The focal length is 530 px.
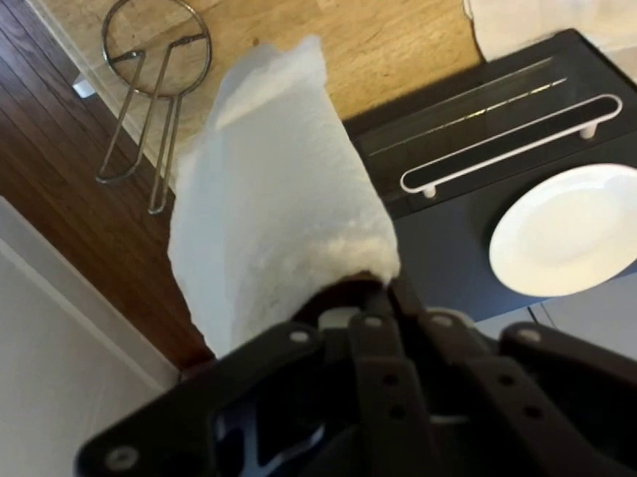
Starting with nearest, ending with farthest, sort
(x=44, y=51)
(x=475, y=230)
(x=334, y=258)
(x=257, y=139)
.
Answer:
(x=334, y=258), (x=257, y=139), (x=475, y=230), (x=44, y=51)

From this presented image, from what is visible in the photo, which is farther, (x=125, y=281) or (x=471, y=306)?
(x=125, y=281)

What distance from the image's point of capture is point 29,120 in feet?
5.18

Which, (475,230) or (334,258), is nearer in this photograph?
(334,258)

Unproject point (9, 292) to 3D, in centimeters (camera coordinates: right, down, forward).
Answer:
(-100.2, 17.7, 165.7)

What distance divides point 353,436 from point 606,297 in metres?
1.94

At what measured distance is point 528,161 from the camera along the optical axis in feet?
1.74

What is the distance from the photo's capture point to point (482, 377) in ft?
0.33

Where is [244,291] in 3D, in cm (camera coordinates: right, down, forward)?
(-2.3, 1.6, 16.1)

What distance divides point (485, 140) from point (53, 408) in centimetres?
165.8

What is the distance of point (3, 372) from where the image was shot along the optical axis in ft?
5.04

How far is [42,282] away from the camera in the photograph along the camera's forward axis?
181.4 cm

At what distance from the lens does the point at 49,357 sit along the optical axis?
1.73m

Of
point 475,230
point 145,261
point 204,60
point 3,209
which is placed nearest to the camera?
point 475,230

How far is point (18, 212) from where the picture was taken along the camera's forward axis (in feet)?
5.90

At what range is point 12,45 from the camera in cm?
143.7

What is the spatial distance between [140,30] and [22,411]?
140.9 cm

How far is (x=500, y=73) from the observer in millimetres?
637

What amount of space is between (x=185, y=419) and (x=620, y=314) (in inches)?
75.09

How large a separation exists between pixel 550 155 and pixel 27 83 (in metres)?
1.51

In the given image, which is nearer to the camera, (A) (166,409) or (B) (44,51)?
(A) (166,409)

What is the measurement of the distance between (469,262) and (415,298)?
465 mm

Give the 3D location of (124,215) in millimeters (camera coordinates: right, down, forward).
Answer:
(-695, -84, 1851)
